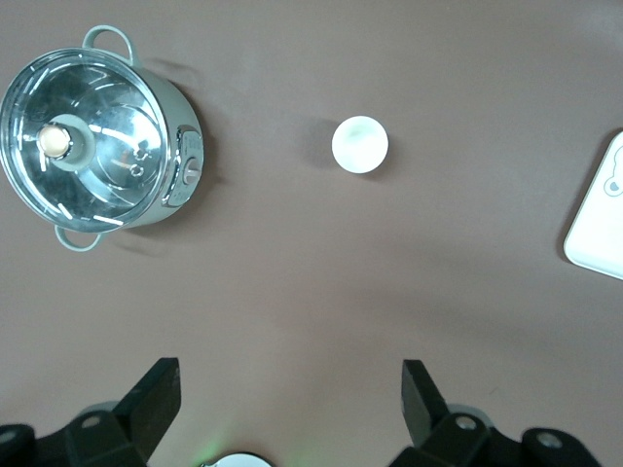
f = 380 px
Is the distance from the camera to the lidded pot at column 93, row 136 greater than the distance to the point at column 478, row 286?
No.
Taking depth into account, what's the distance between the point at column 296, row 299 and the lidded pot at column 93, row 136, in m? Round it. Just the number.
0.39
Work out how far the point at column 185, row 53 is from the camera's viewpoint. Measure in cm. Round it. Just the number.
60
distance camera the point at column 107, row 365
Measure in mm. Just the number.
710
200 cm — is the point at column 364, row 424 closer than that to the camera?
Yes.
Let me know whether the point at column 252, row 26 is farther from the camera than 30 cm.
Yes.
